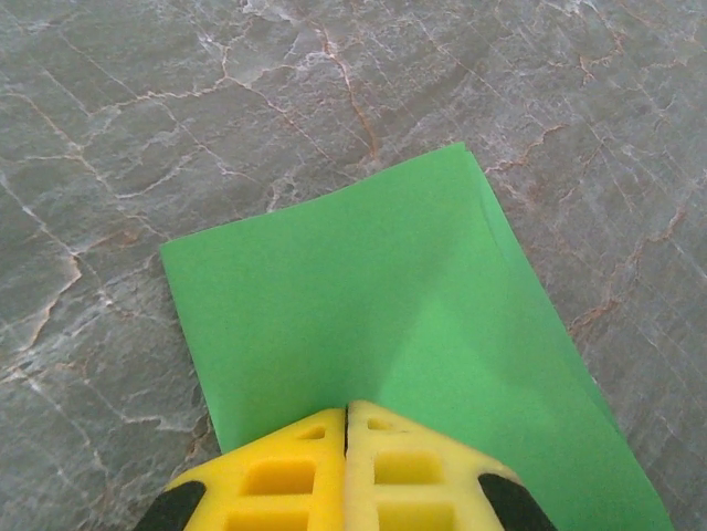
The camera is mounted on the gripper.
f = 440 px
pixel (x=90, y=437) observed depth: 7.9 cm
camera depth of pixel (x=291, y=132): 11.3 cm
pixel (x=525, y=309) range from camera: 12.1 cm
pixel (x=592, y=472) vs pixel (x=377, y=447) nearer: pixel (x=377, y=447)
